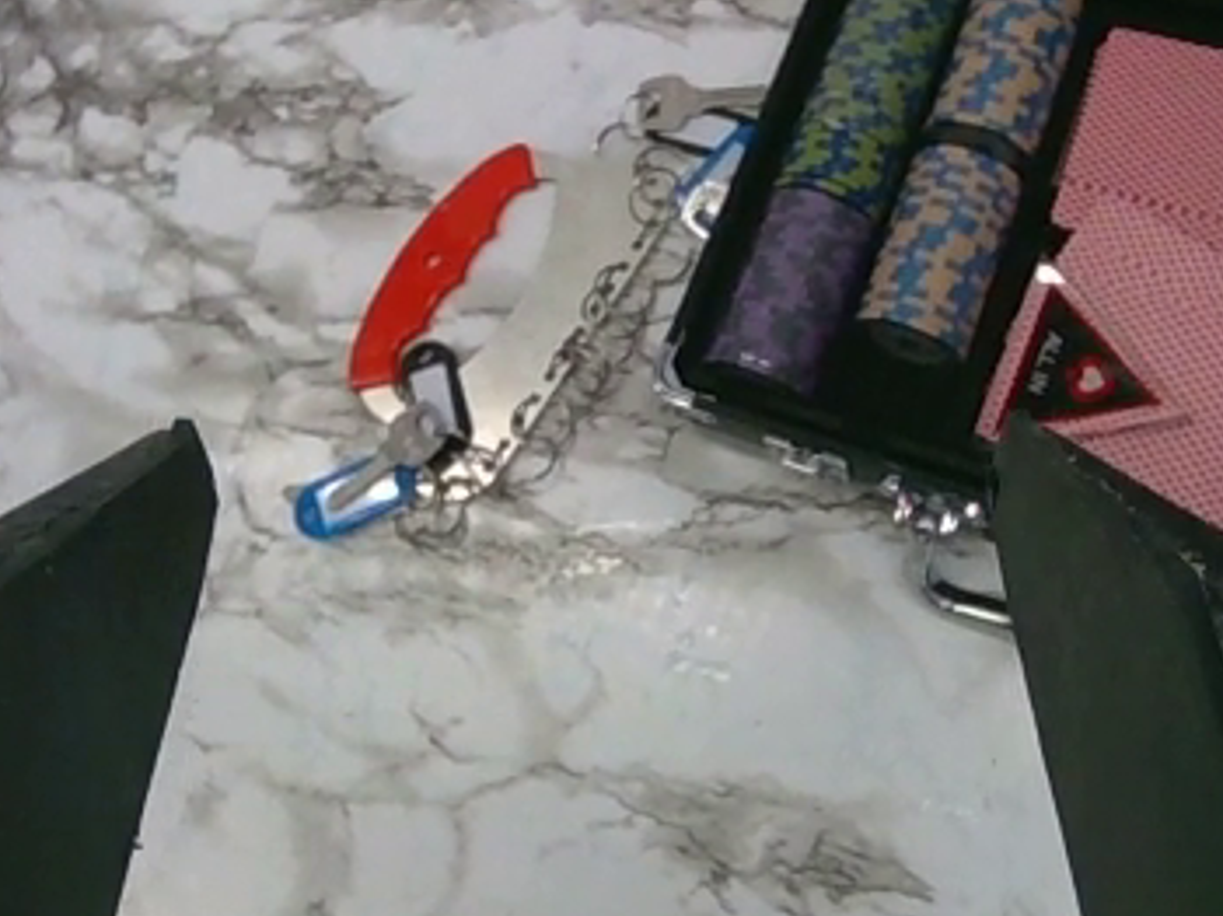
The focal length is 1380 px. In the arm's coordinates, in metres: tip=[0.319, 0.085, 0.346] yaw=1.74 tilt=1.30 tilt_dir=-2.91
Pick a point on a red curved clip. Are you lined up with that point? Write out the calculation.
Red curved clip: at (456, 232)
Where the gripper would land if it went straight down: (863, 746)
Error right in the picture ≈ -0.146 m
Error up in the picture ≈ 0.197 m
Picture right, in the arm's axes = (cos(yaw), sin(yaw)) = (cos(1.74), sin(1.74)) = (-0.168, 0.986)
Picture up, in the arm's axes = (-sin(yaw), cos(yaw)) = (-0.986, -0.168)
Move = error right · picture right + error up · picture up = -0.146 · (-0.168, 0.986) + 0.197 · (-0.986, -0.168) = (-0.170, -0.177) m
Target = tip + move = (0.319, 0.085) + (-0.170, -0.177) = (0.149, -0.092) m
Distance to move = √((-0.170)² + (-0.177)²) = 0.245 m
Lined up (within 0.02 m)? 0.245 ≥ 0.02, so no
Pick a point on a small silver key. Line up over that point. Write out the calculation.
Small silver key: at (417, 435)
Where the gripper would land if it went straight down: (863, 746)
Error right in the picture ≈ -0.159 m
Error up in the picture ≈ 0.115 m
Picture right, in the arm's axes = (cos(yaw), sin(yaw)) = (cos(1.74), sin(1.74)) = (-0.168, 0.986)
Picture up, in the arm's axes = (-sin(yaw), cos(yaw)) = (-0.986, -0.168)
Move = error right · picture right + error up · picture up = -0.159 · (-0.168, 0.986) + 0.115 · (-0.986, -0.168) = (-0.087, -0.176) m
Target = tip + move = (0.319, 0.085) + (-0.087, -0.176) = (0.232, -0.091) m
Distance to move = √((-0.087)² + (-0.176)²) = 0.196 m
Lined up already (within 0.02 m)? 0.196 ≥ 0.02, so no
